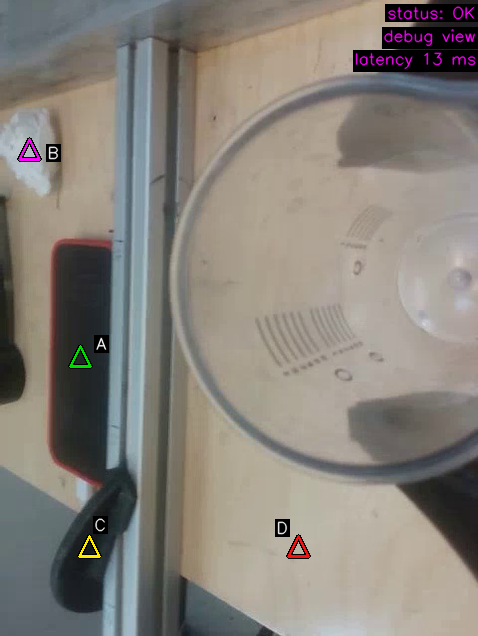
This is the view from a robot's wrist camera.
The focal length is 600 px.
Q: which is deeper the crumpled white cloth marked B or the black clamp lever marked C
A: the crumpled white cloth
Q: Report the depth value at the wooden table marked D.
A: 283 millimeters
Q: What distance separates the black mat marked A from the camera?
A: 381 millimeters
